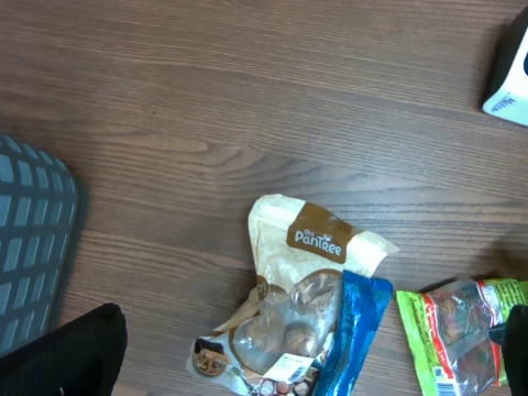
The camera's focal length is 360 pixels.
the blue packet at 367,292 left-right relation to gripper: Right.
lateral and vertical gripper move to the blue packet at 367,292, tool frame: Right by 6.1cm; down by 18.2cm.
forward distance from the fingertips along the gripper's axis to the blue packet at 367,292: 22.6cm.
